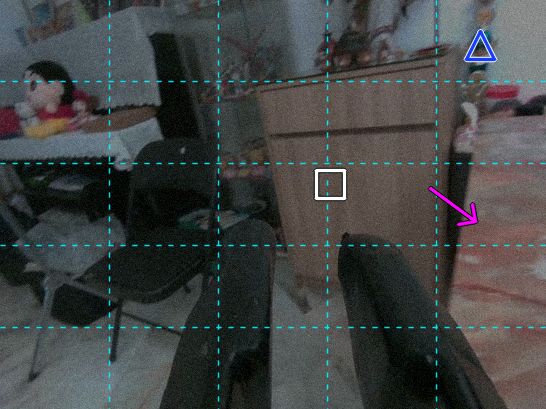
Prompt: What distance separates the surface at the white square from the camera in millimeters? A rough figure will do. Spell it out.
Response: one thousand one hundred twenty-nine millimetres

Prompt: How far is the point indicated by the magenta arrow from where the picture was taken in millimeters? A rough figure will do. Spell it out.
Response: four hundred millimetres

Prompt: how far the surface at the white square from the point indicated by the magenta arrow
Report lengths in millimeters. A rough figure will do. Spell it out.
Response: seven hundred thirty-six millimetres

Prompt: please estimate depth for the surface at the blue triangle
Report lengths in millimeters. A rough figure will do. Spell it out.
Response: one thousand sixty-three millimetres

